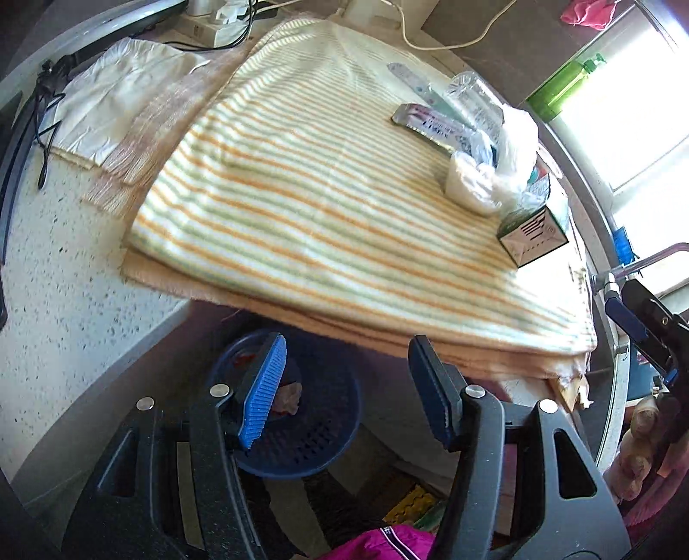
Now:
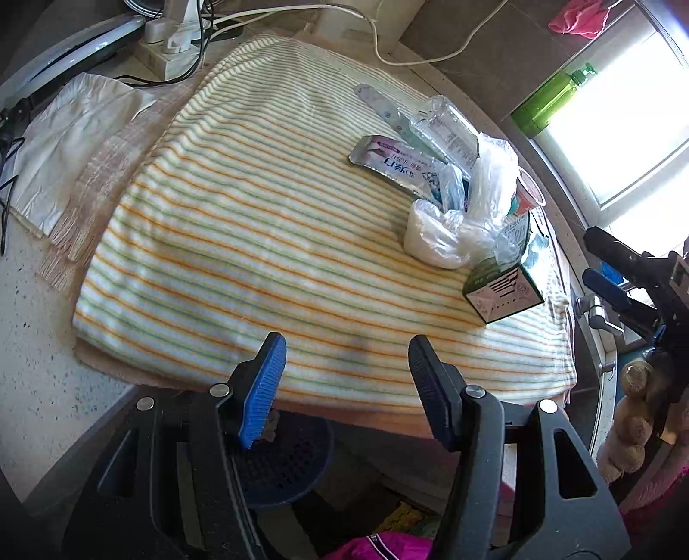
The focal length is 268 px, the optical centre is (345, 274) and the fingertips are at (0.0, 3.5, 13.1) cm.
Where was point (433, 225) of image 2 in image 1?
[471, 172]
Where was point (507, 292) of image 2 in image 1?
[536, 235]
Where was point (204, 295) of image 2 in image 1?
[274, 210]
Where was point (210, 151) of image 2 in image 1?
[273, 100]
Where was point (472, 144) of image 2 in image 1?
[496, 116]
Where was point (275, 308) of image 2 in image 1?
[340, 227]
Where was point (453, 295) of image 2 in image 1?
[489, 237]
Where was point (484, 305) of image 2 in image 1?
[516, 248]
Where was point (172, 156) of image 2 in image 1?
[239, 99]
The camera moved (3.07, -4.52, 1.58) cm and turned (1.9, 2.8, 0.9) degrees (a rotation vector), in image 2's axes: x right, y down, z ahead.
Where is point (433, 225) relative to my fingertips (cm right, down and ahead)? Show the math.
Match in image 1: (471, 172)
Lens distortion: too large to triangulate
Depth by eye ~ 19.2 cm
Right of the camera ~ 6.7 cm
Down from the camera ~ -3.7 cm
Offset = (right, down, depth) - fingertips = (6.7, -3.7, 19.2) - (0.0, 3.5, 13.1) = (6.7, -7.2, 6.1) cm
Would closing now pinch that exact spot? no
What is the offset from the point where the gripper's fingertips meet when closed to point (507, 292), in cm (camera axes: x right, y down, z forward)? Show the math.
Match in image 1: (536, 235)
Lens distortion: too large to triangulate
Depth by eye ~ 18.6 cm
Right of the camera ~ 12.9 cm
Down from the camera ~ 1.4 cm
Offset = (right, down, depth) - fingertips = (12.9, 1.4, 18.6) - (0.0, 3.5, 13.1) = (12.9, -2.1, 5.5) cm
Would closing now pinch that exact spot? no
